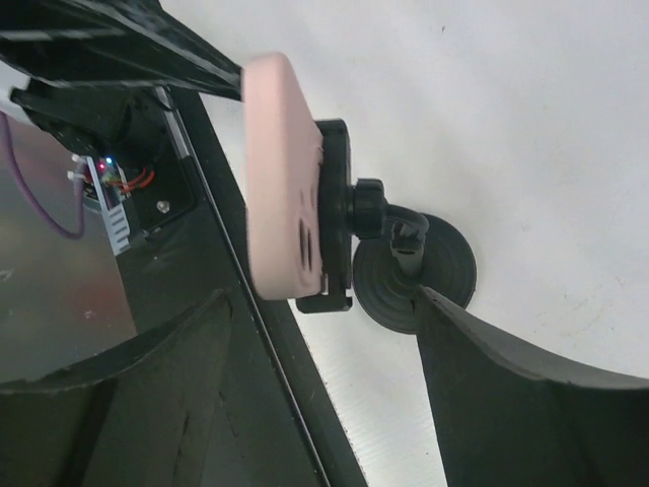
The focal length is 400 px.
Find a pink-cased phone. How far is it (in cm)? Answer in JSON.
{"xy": [282, 134], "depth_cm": 10.6}
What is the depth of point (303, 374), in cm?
37.4
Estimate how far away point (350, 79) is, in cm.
42.5
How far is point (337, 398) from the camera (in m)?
0.362
